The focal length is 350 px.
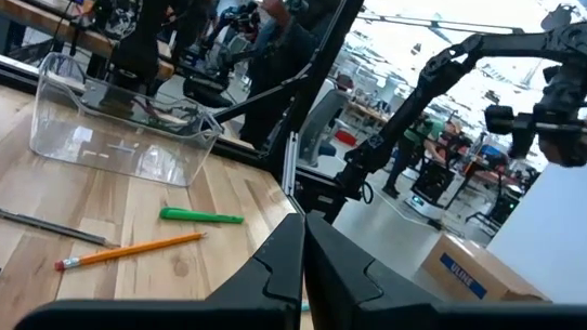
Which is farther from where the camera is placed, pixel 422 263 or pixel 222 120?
pixel 422 263

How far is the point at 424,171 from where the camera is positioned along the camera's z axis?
4556 millimetres

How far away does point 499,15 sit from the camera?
12.814ft

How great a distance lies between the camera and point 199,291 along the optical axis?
363mm

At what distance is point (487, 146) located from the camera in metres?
4.29

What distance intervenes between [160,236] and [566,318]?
1.412 ft

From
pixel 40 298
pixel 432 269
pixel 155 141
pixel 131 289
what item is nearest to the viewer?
pixel 40 298

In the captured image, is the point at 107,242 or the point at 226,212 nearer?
the point at 107,242

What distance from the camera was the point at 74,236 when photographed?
34.5 cm

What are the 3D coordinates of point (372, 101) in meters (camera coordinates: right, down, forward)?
(1.008, -0.827, 4.609)

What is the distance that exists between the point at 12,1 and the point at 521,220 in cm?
379.1

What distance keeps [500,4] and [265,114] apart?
4154 millimetres

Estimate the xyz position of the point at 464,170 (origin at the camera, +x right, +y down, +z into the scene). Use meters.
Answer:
(2.085, 0.067, 4.391)

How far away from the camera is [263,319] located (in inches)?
1.36

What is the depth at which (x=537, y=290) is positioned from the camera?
2865mm

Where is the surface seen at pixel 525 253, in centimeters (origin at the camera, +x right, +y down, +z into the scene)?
(195.9, 75.2, 302.7)

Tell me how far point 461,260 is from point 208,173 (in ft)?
9.49

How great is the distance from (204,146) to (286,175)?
271 mm

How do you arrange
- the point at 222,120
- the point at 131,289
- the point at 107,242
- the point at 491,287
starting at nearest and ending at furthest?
1. the point at 131,289
2. the point at 107,242
3. the point at 222,120
4. the point at 491,287

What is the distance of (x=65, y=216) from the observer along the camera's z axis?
36.5cm

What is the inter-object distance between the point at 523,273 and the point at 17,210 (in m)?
3.56

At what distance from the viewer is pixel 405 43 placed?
443.8cm

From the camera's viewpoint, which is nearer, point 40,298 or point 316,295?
point 316,295
